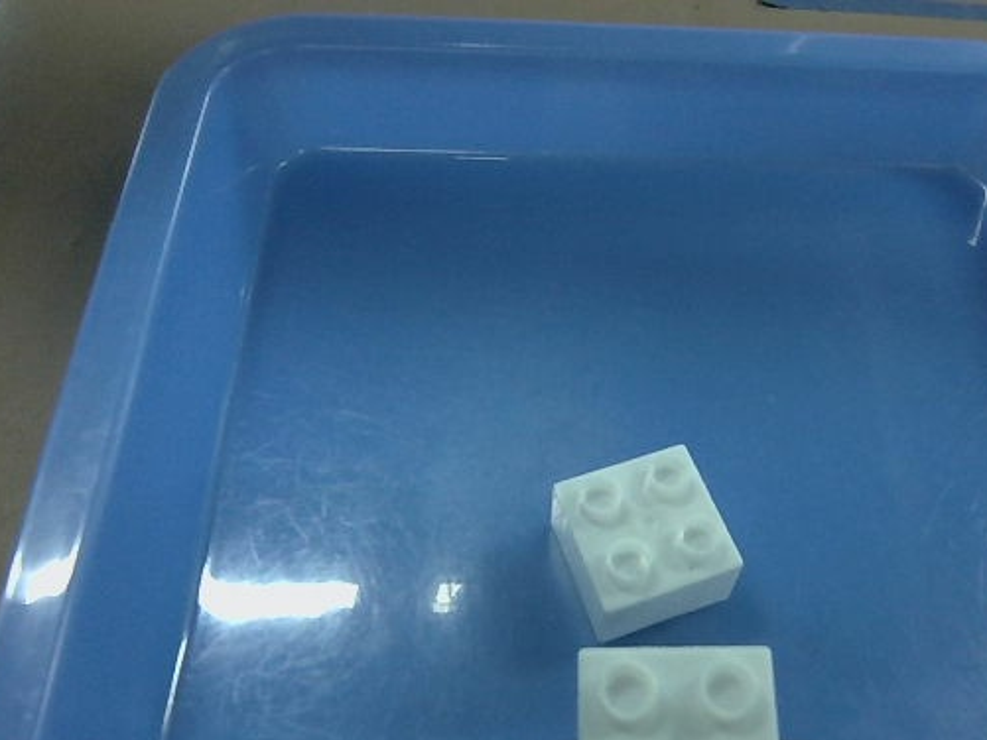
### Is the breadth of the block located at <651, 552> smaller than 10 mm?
No

